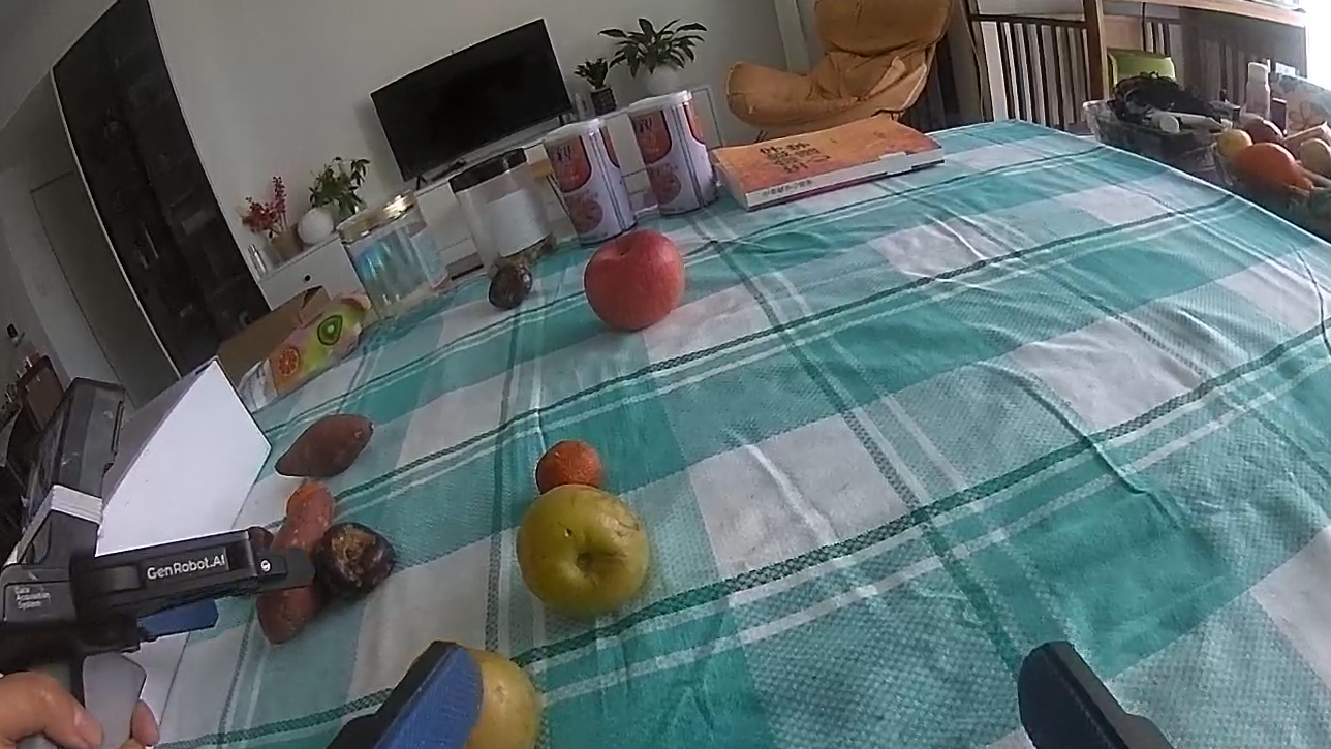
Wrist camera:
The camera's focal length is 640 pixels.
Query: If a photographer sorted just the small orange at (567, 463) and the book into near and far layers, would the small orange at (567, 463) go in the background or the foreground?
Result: The foreground.
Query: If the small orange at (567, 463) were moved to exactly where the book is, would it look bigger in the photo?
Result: No.
